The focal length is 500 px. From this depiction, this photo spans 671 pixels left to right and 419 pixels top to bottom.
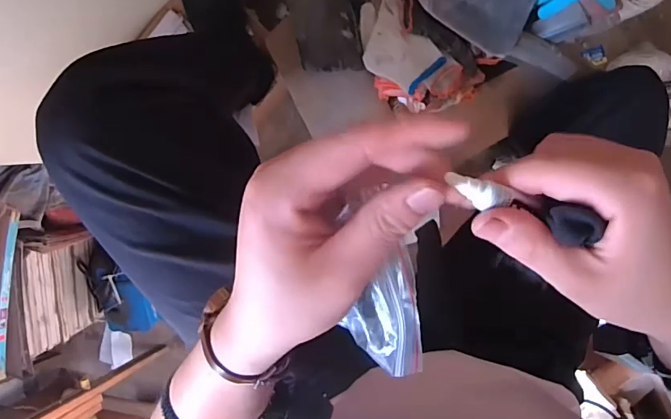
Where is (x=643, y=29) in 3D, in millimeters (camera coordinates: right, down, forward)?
(754, -414, 990)

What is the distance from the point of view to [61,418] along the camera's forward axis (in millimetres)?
710

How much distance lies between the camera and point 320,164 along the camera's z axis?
0.192 meters

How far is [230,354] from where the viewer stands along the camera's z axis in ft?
0.806

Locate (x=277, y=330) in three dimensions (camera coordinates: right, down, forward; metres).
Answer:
(-0.027, 0.056, 0.223)

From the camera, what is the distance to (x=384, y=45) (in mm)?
711

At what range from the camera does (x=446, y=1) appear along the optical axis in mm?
671

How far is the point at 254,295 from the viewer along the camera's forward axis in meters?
0.221

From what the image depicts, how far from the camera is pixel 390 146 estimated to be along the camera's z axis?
19.2 centimetres

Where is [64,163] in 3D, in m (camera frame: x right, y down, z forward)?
(-0.231, -0.029, 0.380)

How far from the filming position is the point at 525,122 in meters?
0.791

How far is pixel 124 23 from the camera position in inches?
30.54
